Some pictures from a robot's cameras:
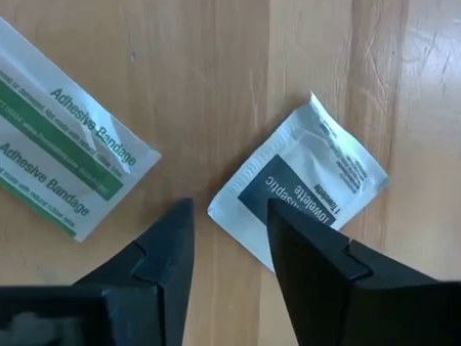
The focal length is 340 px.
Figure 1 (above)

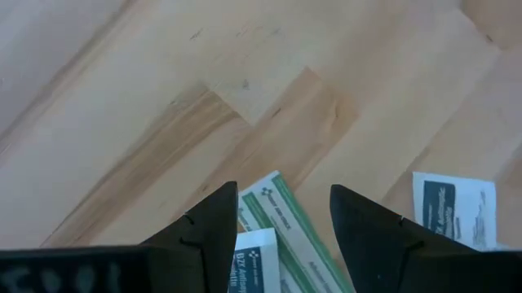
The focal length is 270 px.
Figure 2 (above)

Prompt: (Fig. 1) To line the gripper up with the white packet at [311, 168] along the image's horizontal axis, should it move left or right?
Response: right

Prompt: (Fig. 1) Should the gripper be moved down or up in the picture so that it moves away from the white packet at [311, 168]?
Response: down

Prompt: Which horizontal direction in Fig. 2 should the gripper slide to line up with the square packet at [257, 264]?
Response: left

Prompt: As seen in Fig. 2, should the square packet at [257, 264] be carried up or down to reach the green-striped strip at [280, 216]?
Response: up

